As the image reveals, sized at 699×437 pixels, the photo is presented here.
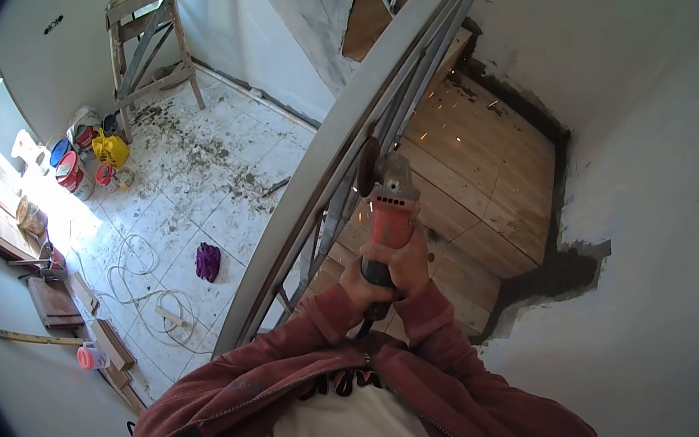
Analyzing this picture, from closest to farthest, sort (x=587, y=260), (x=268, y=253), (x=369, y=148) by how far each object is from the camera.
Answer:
1. (x=268, y=253)
2. (x=369, y=148)
3. (x=587, y=260)

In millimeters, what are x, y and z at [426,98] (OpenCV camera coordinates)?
(312, -492, 1002)

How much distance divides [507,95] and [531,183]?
0.543 meters

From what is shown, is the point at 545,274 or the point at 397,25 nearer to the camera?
the point at 397,25

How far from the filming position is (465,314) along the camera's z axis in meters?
0.929

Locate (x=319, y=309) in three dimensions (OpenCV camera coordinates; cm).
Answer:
(-4.2, 12.3, 35.2)

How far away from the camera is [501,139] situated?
3.309 feet

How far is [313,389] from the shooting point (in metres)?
0.233

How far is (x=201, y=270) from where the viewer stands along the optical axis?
5.237ft

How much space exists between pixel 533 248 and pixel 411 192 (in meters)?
0.776

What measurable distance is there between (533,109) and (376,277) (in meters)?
1.333

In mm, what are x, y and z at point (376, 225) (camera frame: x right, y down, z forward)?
(37, 10, 372)

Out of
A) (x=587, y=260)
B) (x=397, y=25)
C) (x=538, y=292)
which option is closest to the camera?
(x=397, y=25)

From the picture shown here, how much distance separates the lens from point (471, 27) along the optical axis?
3.038 feet

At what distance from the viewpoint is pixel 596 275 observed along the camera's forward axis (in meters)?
0.510

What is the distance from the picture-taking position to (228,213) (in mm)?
1794

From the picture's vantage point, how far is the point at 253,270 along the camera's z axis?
325 millimetres

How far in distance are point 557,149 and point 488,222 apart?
785mm

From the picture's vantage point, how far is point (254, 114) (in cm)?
223.7

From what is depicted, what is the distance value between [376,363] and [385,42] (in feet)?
1.172

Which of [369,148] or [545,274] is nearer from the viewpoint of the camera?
[369,148]

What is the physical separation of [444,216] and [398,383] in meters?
0.793

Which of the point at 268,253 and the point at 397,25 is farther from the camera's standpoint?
the point at 268,253
